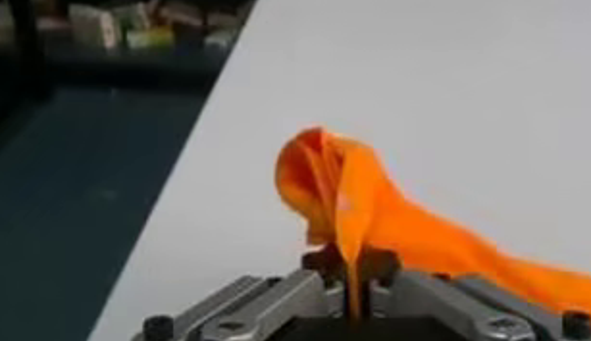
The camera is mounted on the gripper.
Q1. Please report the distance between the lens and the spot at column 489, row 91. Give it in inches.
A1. Estimated at 17.6 inches.

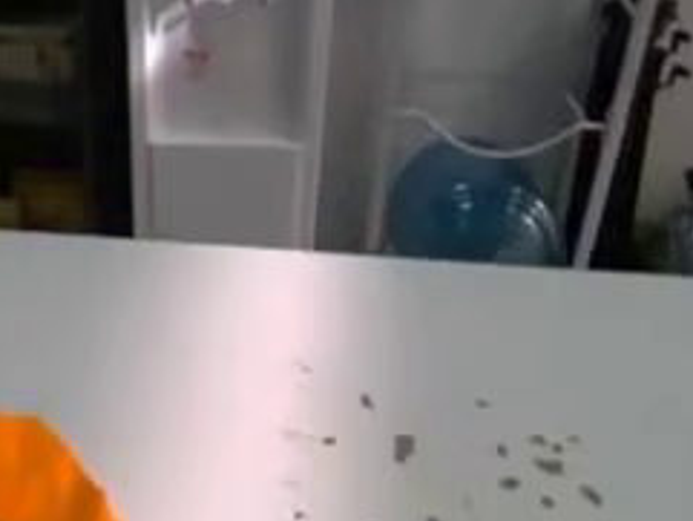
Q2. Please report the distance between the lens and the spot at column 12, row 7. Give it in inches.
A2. Estimated at 66.2 inches.

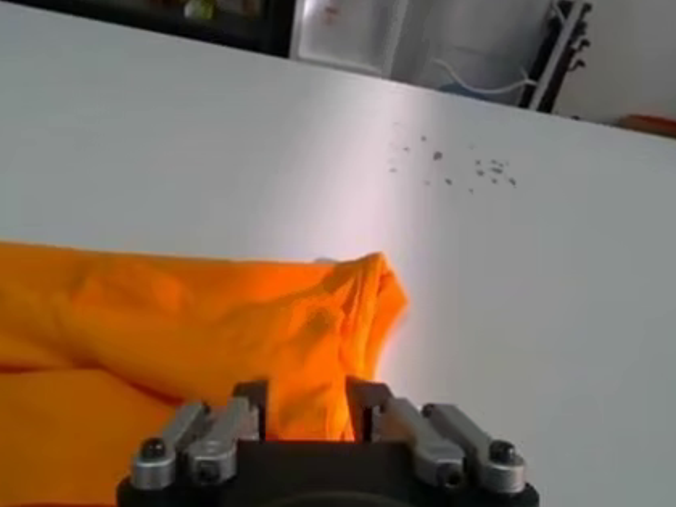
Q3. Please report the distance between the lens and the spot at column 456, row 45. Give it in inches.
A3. Estimated at 70.9 inches.

